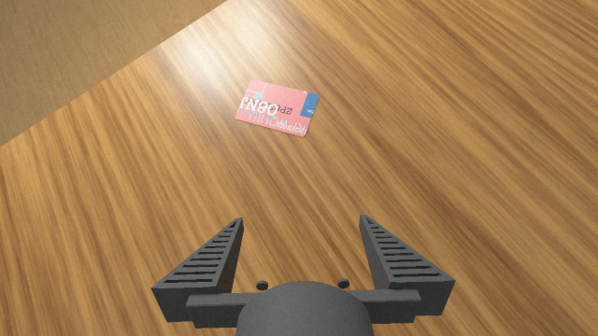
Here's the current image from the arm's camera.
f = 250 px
The left-right offset of pixel (255, 186) with respect to the end effector is 4.6 cm to the left.
The lateral and vertical move bringing the gripper in line with the card at (277, 107) is 2.4 cm to the left and 3.7 cm up.
In the eye-in-hand camera, the up/down gap between the gripper's aim and pixel (595, 127) is 3.4 cm up.
I need to move sideways to line up with pixel (595, 127), and the move is 27.7 cm to the right.
The side of the gripper that pixel (264, 156) is on is the left.
